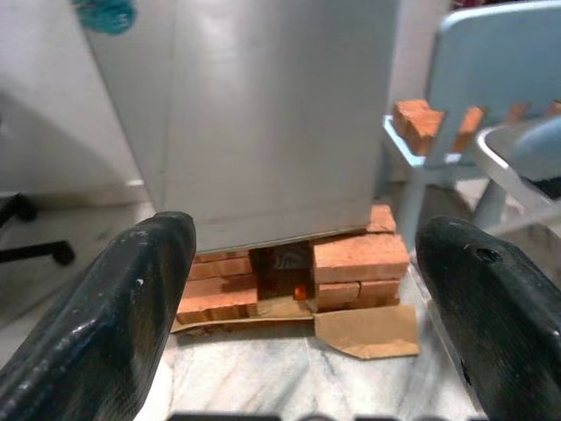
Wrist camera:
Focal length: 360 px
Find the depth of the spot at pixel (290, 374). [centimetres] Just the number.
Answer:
80.2
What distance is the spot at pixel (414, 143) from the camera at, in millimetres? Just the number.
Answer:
892
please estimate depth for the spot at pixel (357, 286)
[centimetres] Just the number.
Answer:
81.2
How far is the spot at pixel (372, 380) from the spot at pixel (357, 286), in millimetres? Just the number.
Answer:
205
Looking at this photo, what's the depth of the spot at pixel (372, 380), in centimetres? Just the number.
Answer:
78.1
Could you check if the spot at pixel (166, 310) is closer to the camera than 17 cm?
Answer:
yep
